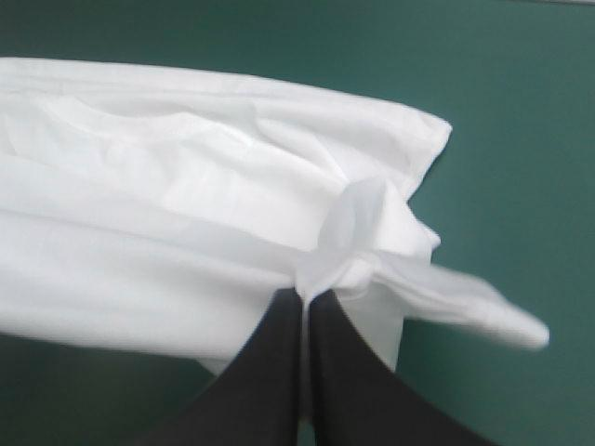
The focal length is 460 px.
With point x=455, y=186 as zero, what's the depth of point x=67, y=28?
5.5 inches
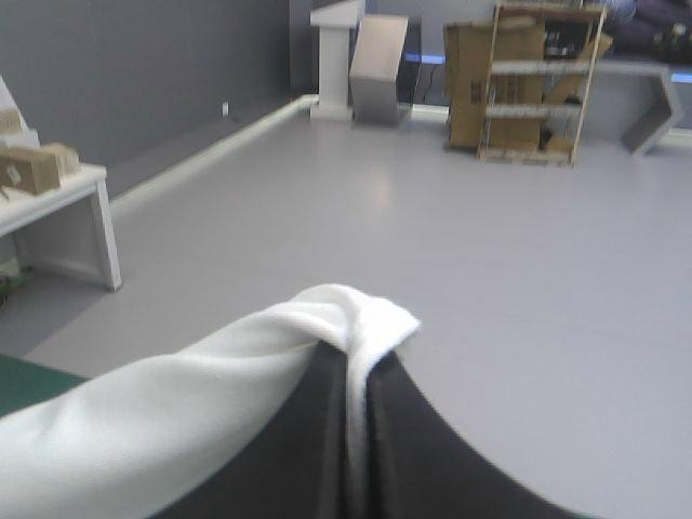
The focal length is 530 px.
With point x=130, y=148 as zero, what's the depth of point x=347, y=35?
36.6 inches
